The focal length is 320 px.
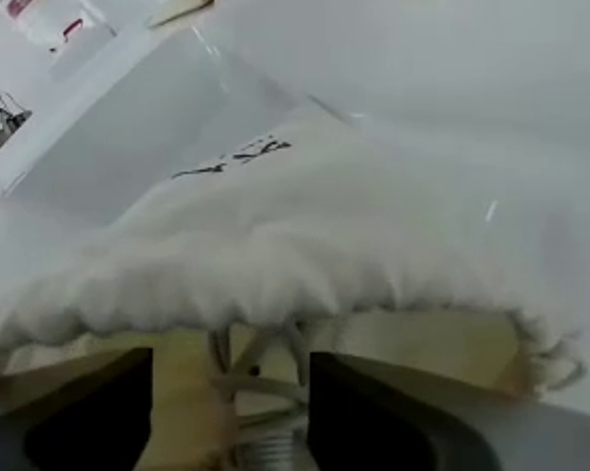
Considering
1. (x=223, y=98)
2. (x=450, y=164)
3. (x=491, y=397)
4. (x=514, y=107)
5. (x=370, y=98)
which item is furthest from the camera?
(x=223, y=98)

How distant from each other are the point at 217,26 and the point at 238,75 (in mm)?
63

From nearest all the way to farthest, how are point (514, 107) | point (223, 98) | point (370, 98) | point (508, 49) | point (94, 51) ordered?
point (508, 49), point (514, 107), point (370, 98), point (223, 98), point (94, 51)

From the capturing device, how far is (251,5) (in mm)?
263

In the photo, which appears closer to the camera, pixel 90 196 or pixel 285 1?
pixel 285 1

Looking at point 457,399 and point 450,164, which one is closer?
point 457,399

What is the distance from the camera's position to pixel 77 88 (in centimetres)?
38.2

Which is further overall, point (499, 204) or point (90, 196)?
point (90, 196)

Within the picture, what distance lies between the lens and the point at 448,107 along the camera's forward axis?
0.215 m

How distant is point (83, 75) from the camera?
405mm

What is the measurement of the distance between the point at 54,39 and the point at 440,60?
4.463 feet

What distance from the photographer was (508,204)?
189 millimetres

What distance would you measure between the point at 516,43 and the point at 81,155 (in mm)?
406

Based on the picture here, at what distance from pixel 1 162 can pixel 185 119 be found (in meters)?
0.298

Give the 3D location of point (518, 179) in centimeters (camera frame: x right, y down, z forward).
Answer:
(14.6, -3.3, 19.1)

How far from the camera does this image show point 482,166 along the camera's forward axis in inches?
8.18

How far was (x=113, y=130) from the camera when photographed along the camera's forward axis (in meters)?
0.320

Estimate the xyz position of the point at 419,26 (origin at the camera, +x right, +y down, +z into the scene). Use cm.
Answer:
(8.8, -13.6, 18.8)

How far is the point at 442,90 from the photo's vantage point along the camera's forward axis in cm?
21.0

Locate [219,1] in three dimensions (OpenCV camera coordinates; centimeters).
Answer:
(-7.4, -25.7, 29.0)

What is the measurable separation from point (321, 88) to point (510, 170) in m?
0.177

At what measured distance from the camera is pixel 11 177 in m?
0.286

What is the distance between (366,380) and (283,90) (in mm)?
315
